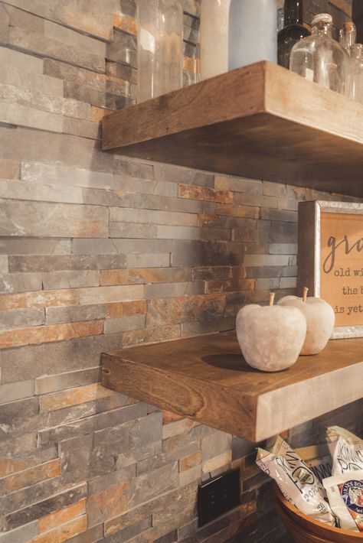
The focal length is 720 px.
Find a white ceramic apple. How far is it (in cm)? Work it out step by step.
Location: (270, 335)
Endpoints: (240, 310), (297, 358)
Size in pixels = √((297 - 240)² + (358 - 310)²) = 75 px
Real size ≈ 10.7 cm
Distance = focal length × real size / size in pixels = 720 × 10.7 / 75 = 102.7 cm
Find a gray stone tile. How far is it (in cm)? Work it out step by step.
Location: (70, 259)
Endpoints: (9, 264), (124, 256)
Size in pixels = √((124 - 9)² + (264 - 256)²) = 115 px
Real size ≈ 17.6 cm
Distance = focal length × real size / size in pixels = 720 × 17.6 / 115 = 110.2 cm
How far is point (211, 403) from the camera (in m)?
0.98
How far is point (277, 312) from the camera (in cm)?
103.1
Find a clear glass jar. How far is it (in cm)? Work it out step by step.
Location: (321, 56)
Endpoints: (312, 20), (331, 89)
Size in pixels = √((331 - 312)² + (89 - 20)²) = 72 px
Real size ≈ 11.8 cm
Distance = focal length × real size / size in pixels = 720 × 11.8 / 72 = 118.0 cm
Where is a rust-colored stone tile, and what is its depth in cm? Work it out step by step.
Location: (145, 276)
Endpoints: (101, 278), (190, 274)
Size in pixels = √((190 - 101)² + (278 - 274)²) = 89 px
Real size ≈ 14.8 cm
Distance = focal length × real size / size in pixels = 720 × 14.8 / 89 = 119.7 cm
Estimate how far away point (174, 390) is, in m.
1.03
